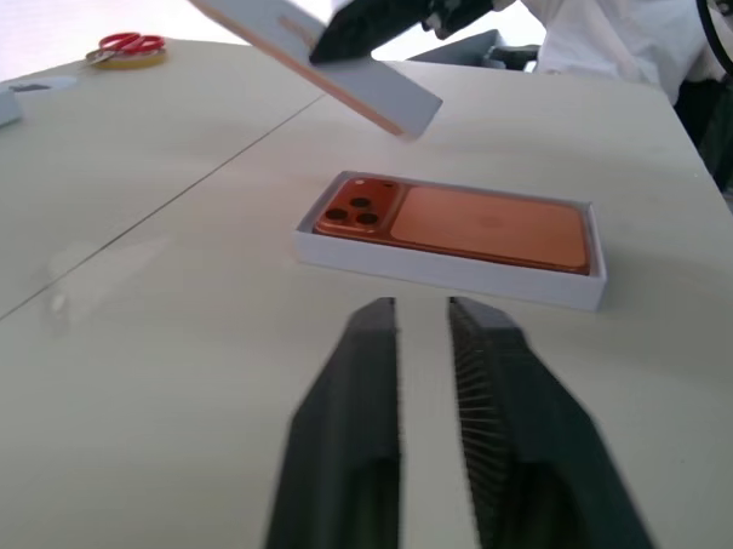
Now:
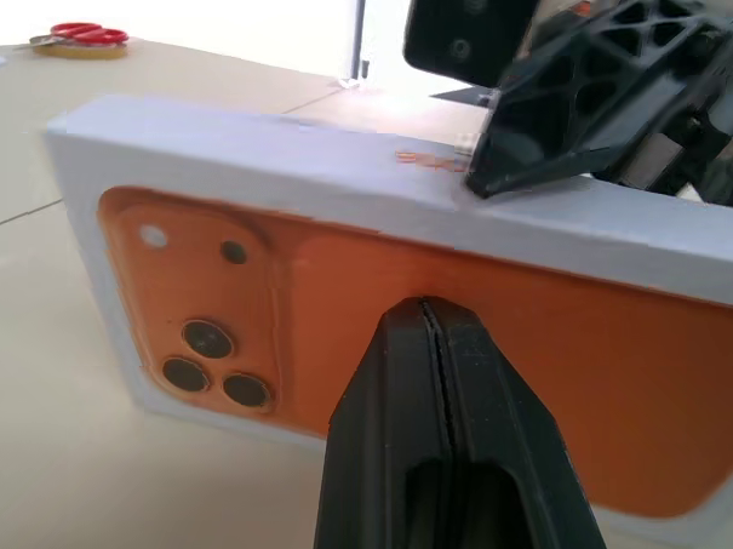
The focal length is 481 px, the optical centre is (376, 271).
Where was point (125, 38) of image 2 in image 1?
[163, 42]
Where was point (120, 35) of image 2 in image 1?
[158, 41]
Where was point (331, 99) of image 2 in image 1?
hidden
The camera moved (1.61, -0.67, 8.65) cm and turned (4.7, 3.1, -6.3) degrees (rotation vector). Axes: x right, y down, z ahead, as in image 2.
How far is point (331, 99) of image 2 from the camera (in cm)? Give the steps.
Match in image 1: hidden, so can't triangulate
Estimated depth ≈ 58.0 cm
